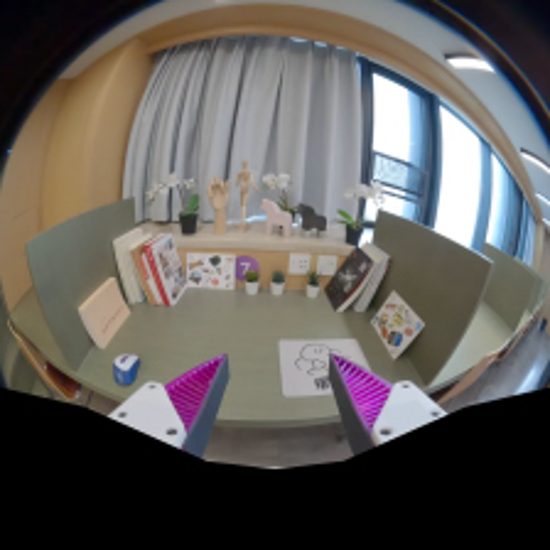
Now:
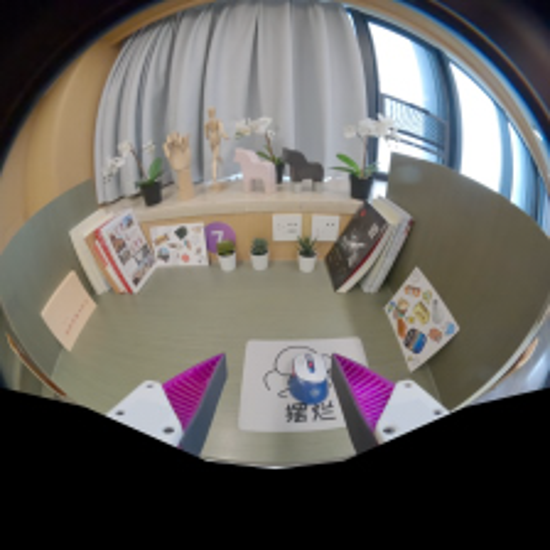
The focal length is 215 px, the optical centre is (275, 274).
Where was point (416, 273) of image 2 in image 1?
[393, 295]
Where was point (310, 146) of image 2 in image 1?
[314, 198]
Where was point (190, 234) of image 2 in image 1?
[222, 263]
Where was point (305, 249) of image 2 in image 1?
[312, 280]
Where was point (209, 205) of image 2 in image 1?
[242, 241]
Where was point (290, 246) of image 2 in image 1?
[300, 278]
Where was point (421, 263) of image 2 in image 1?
[396, 287]
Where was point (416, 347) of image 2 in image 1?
[396, 342]
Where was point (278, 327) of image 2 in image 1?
[298, 332]
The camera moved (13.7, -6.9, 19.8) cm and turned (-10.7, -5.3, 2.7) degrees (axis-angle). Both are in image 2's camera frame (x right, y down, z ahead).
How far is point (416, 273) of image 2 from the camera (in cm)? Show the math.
Match in image 1: (393, 295)
Lens distortion: too large to triangulate
Depth by eye ≈ 44.2 cm
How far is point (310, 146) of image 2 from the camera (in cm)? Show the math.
Match in image 1: (314, 198)
Lens distortion: too large to triangulate
Depth by eye ≈ 83.4 cm
